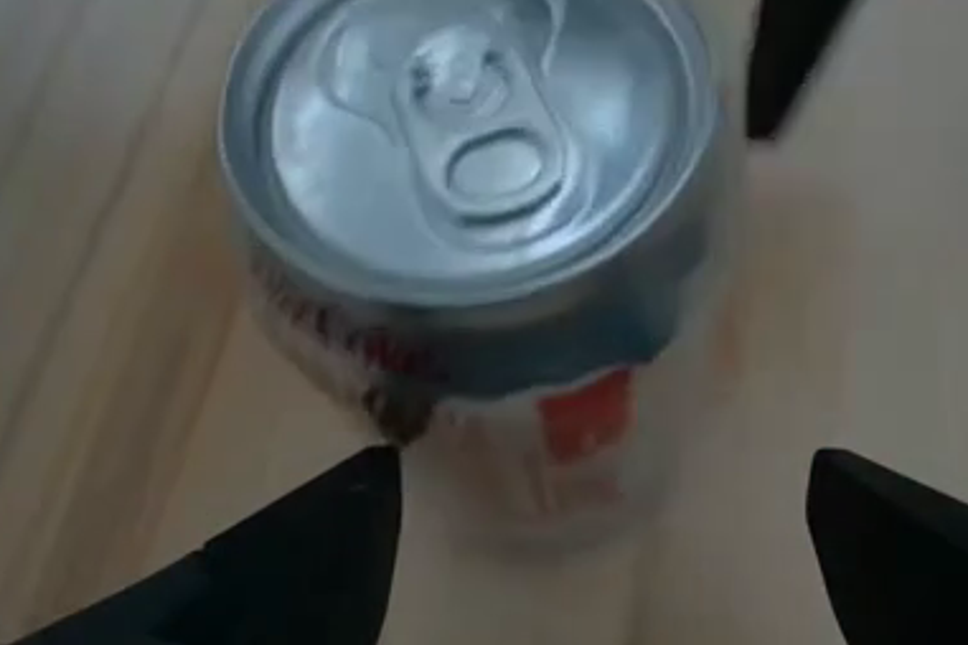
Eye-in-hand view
Which way should I jog the tool to line it up with the can at pixel (468, 189), left or right?
My answer: left.
